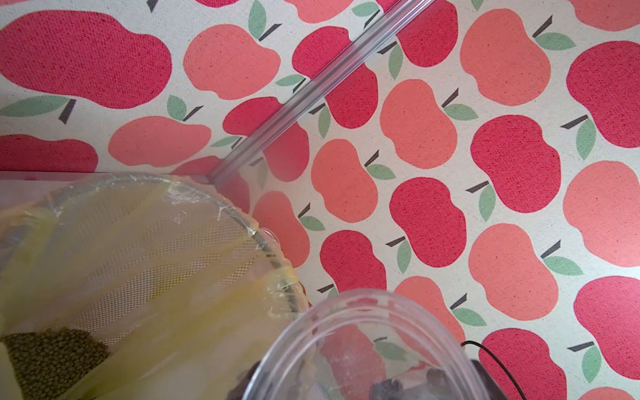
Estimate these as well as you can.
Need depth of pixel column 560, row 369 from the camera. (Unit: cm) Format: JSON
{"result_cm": 54.9}
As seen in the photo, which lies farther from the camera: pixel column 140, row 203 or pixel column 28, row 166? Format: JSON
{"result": "pixel column 28, row 166"}
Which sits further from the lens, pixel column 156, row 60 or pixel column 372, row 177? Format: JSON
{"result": "pixel column 372, row 177"}
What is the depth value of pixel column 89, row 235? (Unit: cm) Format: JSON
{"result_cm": 28.1}
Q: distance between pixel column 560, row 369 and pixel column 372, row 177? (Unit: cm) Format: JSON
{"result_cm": 51.8}
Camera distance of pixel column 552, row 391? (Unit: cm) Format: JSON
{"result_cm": 55.8}
